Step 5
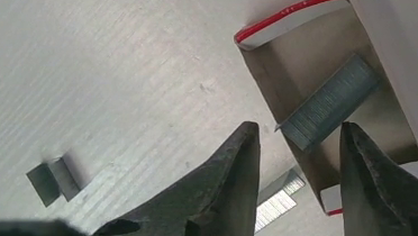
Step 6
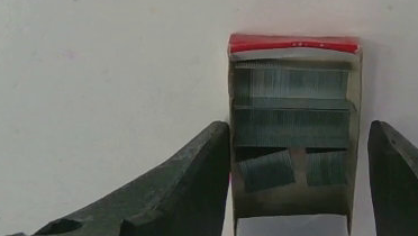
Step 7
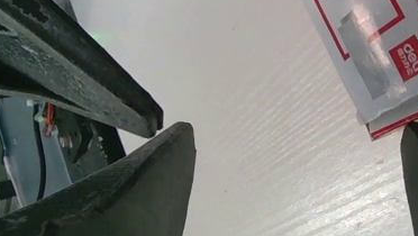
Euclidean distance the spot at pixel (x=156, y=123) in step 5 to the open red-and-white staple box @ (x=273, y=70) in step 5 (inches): 2.1
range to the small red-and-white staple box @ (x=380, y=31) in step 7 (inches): 5.0
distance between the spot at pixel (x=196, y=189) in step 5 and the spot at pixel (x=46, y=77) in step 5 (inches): 4.8
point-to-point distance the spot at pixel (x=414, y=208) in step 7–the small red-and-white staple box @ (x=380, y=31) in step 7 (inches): 2.0
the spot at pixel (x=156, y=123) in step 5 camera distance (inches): 7.3
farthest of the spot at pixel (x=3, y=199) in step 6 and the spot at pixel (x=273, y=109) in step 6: spot at pixel (x=3, y=199) in step 6
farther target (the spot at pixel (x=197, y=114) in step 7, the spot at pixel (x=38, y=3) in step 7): spot at pixel (x=197, y=114) in step 7
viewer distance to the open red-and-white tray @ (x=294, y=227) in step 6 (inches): 6.1
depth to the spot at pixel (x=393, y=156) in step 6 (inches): 4.2
